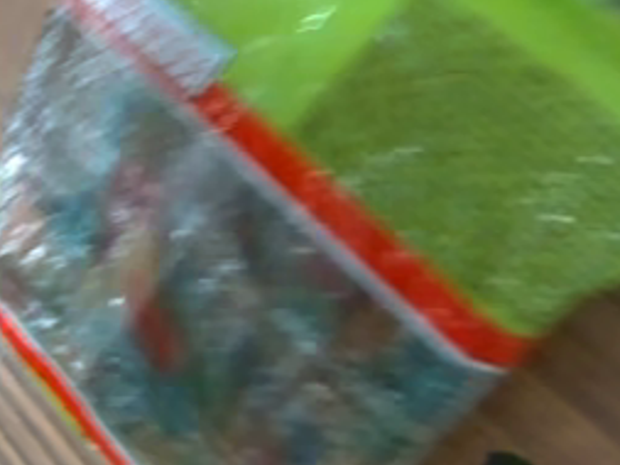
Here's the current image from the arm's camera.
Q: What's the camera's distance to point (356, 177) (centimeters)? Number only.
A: 15.2
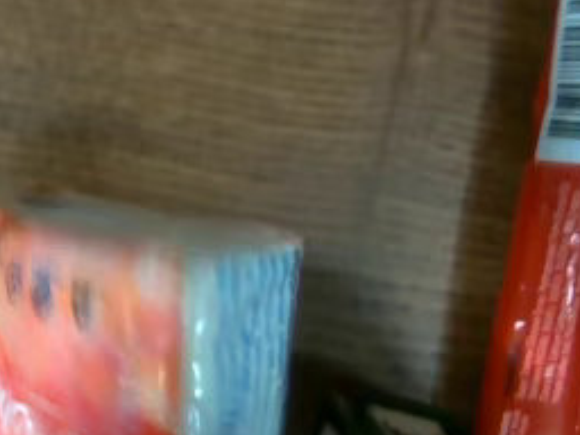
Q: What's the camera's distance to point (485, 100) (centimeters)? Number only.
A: 14.3
